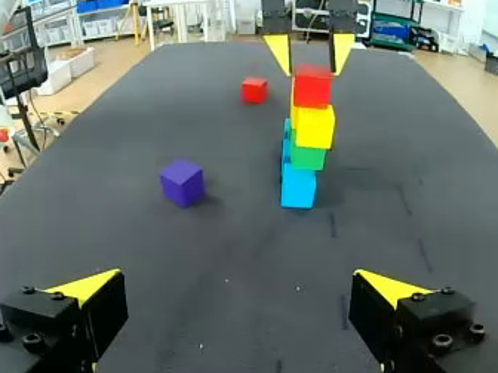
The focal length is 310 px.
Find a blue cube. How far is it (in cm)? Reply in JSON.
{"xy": [297, 194], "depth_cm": 28.7}
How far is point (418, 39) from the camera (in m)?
3.780
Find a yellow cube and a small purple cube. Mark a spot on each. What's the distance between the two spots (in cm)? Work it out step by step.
Yellow cube: pixel (314, 125), depth ≈ 25.8 cm
Small purple cube: pixel (183, 179), depth ≈ 28.2 cm
Offset in the image plane ≈ 12.5 cm
Depth offset = 28.2 − 25.8 = 2.4 cm
Straight-line distance = √(offset in the image plane² + depth offset²) = √(12.5² + 2.4²) = 12.7 cm
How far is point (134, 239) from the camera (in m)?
0.262
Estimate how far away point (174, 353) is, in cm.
17.9
